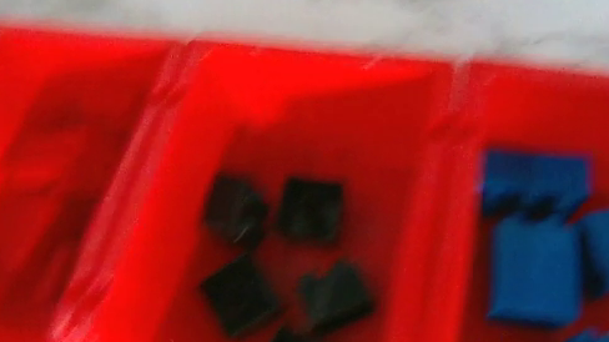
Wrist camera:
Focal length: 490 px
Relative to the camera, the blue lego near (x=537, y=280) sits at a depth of 19.7 cm.
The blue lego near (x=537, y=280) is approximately 3.4 cm in width.
